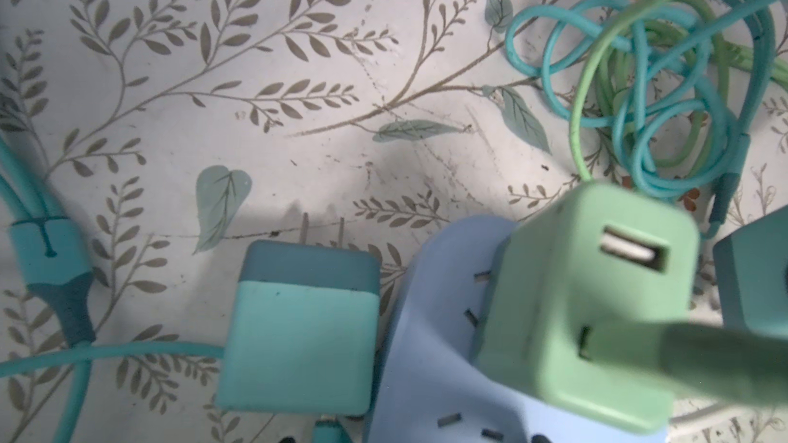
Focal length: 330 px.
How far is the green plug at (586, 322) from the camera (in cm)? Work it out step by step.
True size ≈ 3.9 cm
Opposite edges: (565, 410), (619, 187)
Size in pixels = sqrt((619 - 565)^2 + (410 - 187)^2) = 229 px
Depth = focal length * true size / size in pixels = 330 * 3.9 / 229 = 5.6 cm
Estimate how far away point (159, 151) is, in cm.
11.8
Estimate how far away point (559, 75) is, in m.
0.154
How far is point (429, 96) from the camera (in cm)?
14.0
